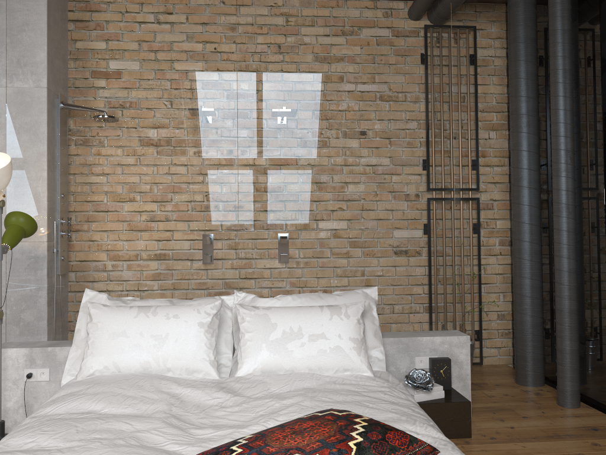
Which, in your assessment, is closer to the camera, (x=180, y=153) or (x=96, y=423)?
(x=96, y=423)

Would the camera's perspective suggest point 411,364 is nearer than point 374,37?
Yes

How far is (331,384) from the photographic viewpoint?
252 centimetres

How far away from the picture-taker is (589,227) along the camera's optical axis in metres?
3.46

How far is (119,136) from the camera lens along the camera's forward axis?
10.7 ft

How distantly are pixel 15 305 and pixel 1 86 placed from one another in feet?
5.56

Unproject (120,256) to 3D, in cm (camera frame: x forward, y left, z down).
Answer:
(325, 113, 18)

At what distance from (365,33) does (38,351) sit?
2778 mm

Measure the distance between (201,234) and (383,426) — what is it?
197cm

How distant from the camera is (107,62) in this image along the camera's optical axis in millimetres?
3277

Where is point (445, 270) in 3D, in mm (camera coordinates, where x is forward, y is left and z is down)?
(3423, -932, 280)

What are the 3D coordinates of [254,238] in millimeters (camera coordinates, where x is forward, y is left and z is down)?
(3325, 309, 69)

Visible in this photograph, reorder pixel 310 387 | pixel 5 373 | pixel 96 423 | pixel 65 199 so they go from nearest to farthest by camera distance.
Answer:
1. pixel 96 423
2. pixel 310 387
3. pixel 5 373
4. pixel 65 199

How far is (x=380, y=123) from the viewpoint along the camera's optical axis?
3.41m

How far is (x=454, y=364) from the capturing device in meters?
3.20

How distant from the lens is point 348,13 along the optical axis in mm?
3410

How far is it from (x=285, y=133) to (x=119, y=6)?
1.31 meters

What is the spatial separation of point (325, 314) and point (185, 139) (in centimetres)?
142

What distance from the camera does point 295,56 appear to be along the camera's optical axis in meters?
3.37

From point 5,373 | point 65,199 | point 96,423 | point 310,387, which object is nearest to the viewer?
point 96,423

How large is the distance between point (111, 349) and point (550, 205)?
319cm

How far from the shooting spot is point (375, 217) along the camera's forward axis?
339 centimetres
